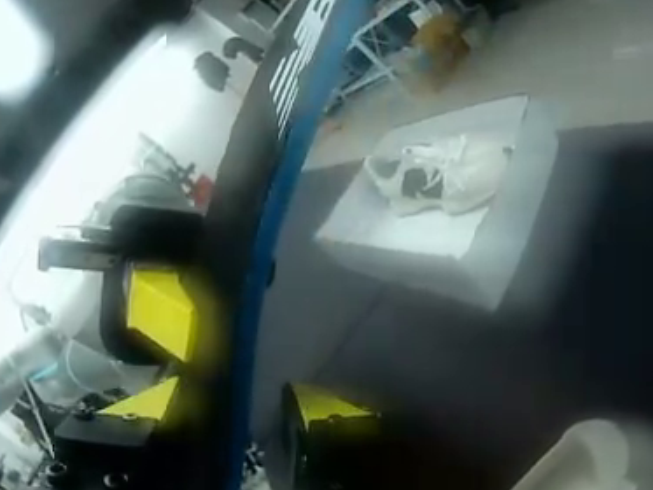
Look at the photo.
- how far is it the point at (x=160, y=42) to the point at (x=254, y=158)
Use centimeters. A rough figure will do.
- 511 centimeters
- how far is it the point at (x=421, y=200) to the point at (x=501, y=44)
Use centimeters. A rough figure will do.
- 277 centimeters
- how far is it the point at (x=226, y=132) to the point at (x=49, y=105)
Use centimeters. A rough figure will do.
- 233 centimeters
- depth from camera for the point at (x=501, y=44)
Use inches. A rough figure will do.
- 98 inches
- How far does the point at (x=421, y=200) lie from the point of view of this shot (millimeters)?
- 635 millimeters
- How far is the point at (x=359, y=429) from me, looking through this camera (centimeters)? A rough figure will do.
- 9 centimeters
